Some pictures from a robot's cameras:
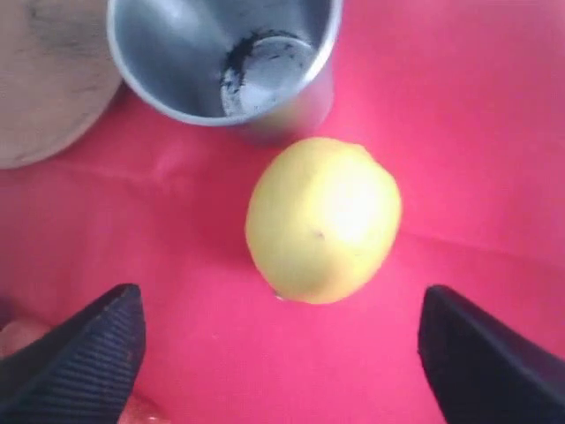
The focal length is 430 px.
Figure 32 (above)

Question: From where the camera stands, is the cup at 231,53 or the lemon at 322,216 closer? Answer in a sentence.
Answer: Between the lemon at 322,216 and the cup at 231,53, the nearer to the camera turns out to be the lemon.

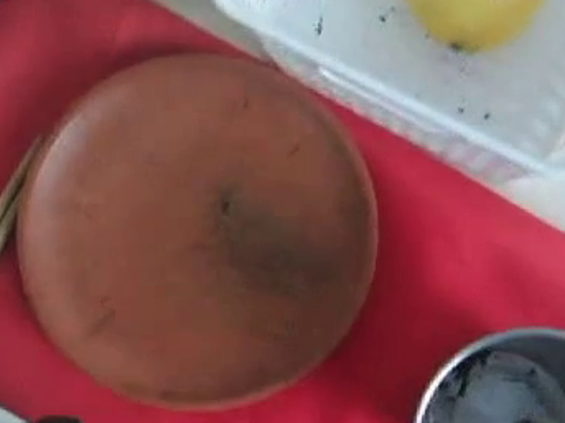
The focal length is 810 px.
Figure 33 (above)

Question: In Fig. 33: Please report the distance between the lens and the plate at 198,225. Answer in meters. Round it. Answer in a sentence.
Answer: Along the camera's viewing axis, the plate at 198,225 is 0.34 m out.

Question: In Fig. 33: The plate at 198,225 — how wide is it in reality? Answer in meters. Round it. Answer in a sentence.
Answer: The true width of the plate at 198,225 is 0.15 m.

